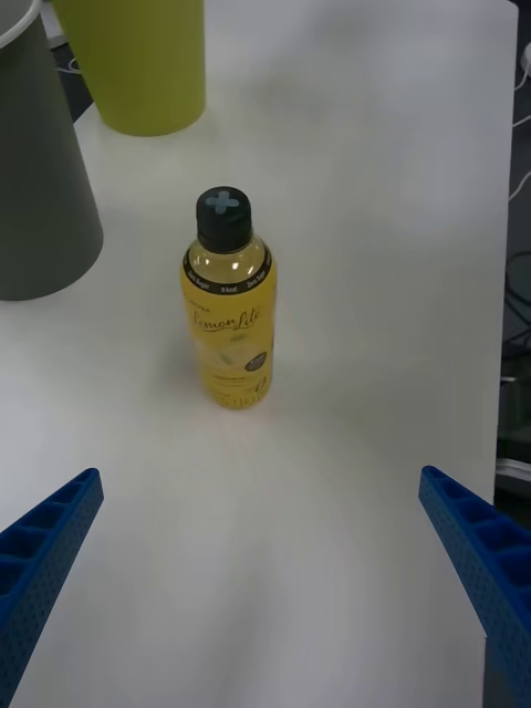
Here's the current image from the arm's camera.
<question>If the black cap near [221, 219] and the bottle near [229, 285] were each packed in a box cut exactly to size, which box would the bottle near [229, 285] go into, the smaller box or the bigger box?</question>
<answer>the bigger box</answer>
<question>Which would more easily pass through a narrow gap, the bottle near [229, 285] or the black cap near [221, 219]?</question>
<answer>the black cap</answer>
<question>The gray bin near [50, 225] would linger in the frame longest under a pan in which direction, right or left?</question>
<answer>left</answer>
